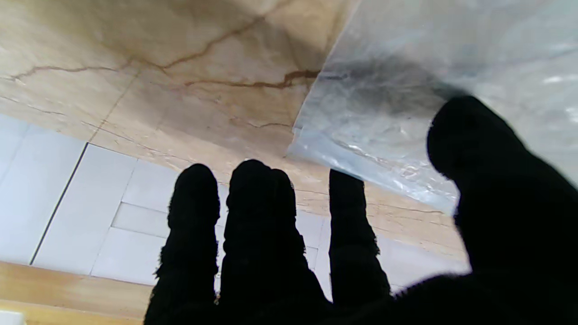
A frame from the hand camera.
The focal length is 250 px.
* **the surface at (44, 154) camera distance:** 24.6 cm
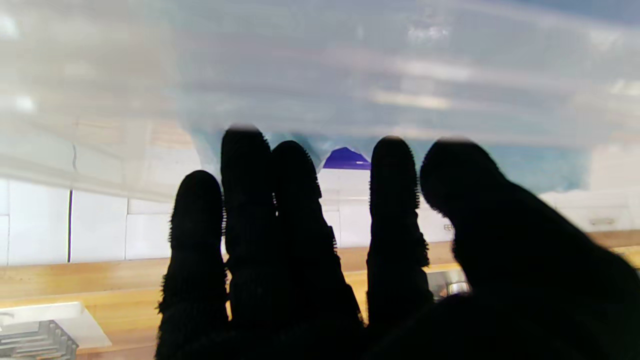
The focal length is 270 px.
* **the surface at (41, 234) camera distance:** 27.1 cm
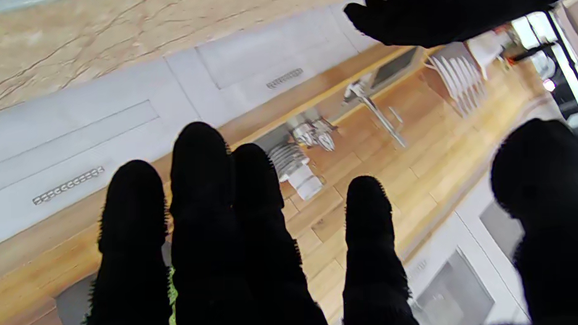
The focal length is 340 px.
* **the surface at (244, 110) camera distance:** 51.8 cm
